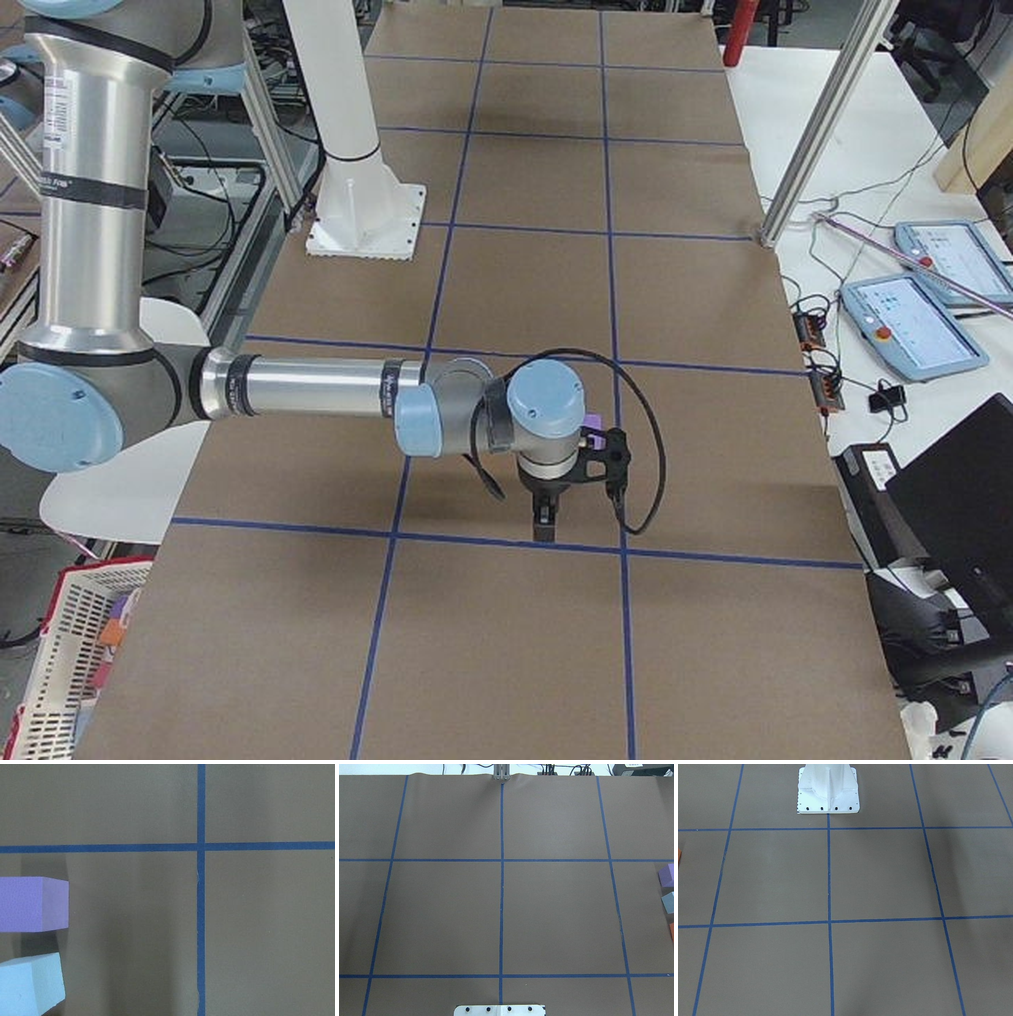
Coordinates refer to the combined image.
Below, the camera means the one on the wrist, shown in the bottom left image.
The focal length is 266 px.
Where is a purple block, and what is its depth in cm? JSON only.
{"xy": [32, 904], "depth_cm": 29.2}
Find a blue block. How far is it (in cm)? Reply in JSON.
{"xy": [29, 985], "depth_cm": 28.6}
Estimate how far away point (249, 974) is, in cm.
33.6
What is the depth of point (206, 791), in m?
0.347
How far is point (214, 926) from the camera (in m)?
0.340
